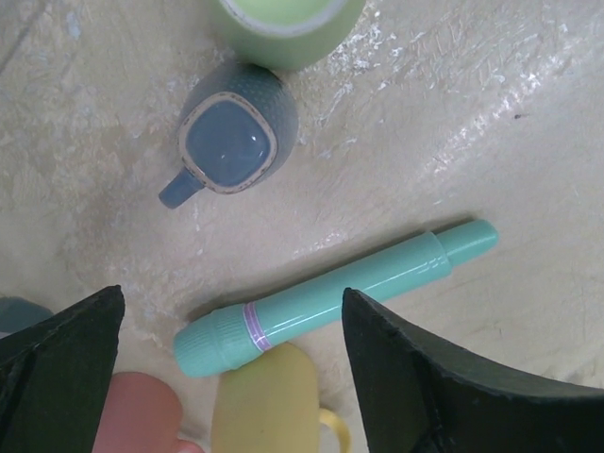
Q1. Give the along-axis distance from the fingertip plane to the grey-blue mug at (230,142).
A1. Still 7.0 cm.

